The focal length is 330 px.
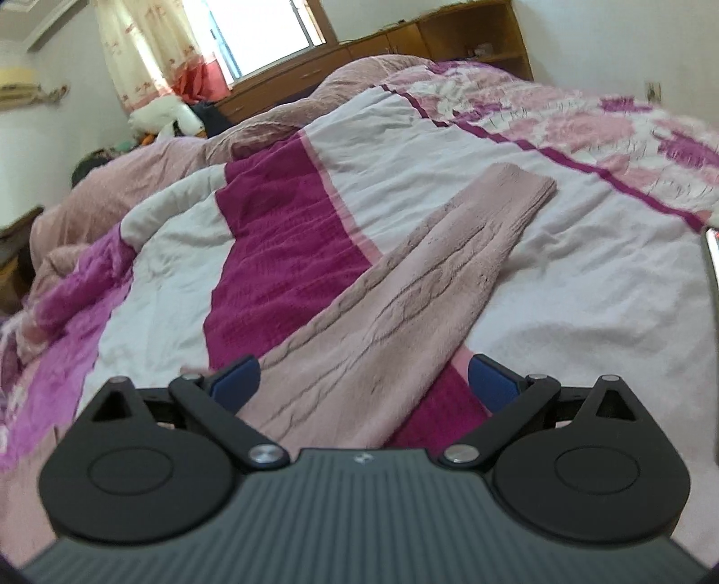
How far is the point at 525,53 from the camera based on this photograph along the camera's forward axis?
1376mm

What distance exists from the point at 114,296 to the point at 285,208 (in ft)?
1.450

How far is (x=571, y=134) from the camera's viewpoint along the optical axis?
0.287 meters

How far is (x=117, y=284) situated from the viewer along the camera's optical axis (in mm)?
593

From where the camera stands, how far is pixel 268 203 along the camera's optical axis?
1.565 ft

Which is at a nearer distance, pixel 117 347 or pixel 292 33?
pixel 117 347

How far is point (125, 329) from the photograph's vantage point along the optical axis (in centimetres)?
40.4

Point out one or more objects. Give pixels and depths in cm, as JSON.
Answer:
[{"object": "outstretched sleeve", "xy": [422, 287], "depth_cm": 21.3}]

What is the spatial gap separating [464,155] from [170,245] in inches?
19.59

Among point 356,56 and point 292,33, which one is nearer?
point 356,56

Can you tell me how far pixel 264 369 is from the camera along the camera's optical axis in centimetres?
22.7

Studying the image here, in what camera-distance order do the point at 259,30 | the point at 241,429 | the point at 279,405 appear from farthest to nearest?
the point at 259,30 > the point at 279,405 > the point at 241,429

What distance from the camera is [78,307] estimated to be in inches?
22.15

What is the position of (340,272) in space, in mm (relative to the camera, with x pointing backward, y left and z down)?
(-275, 20, -5)

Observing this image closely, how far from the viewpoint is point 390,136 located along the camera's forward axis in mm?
471

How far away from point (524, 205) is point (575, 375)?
0.149m

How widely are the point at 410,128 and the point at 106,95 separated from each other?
284.2 cm

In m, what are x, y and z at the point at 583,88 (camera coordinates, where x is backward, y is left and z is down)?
(-1.155, -1.049, -0.912)
